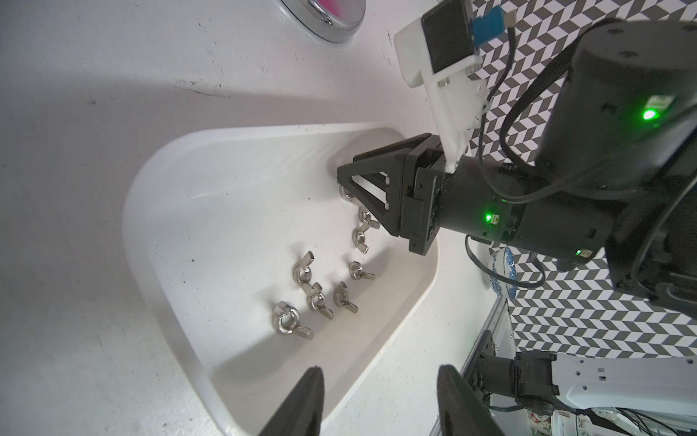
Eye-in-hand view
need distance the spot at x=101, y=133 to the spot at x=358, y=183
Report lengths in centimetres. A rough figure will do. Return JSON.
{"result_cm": 18}
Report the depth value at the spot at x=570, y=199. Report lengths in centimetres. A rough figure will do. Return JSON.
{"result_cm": 15}
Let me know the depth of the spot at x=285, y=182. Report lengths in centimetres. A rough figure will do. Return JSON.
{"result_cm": 21}
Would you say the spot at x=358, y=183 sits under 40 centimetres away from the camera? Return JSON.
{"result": true}
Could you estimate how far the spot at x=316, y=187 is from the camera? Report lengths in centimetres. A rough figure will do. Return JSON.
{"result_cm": 23}
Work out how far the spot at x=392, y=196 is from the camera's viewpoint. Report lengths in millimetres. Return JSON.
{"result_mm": 197}
